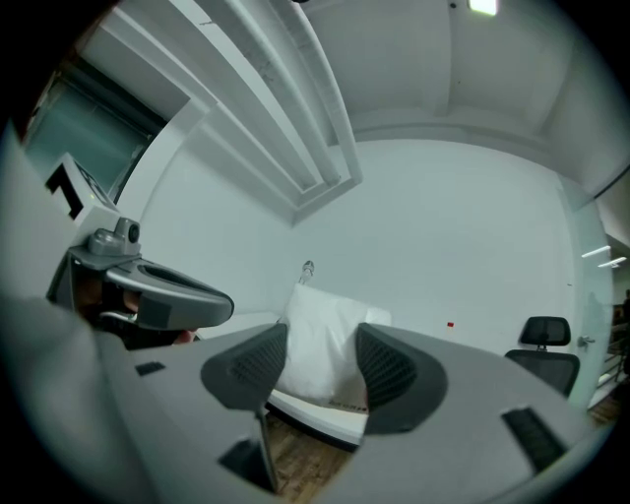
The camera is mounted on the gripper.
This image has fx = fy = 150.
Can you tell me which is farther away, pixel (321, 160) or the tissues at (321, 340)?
Pixel (321, 160).
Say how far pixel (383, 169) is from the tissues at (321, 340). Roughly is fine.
126 cm.
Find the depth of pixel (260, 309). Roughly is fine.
98 cm.
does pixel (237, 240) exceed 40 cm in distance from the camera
Yes.
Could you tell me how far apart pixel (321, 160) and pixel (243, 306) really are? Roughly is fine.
112 cm.
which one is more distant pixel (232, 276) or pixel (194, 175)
Pixel (232, 276).
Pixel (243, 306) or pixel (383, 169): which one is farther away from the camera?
Pixel (383, 169).
